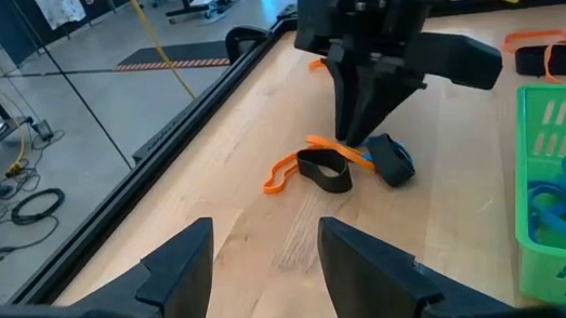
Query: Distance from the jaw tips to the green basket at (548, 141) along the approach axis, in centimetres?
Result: 14.9 cm
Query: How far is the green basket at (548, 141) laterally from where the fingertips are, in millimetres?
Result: Right: 214 mm
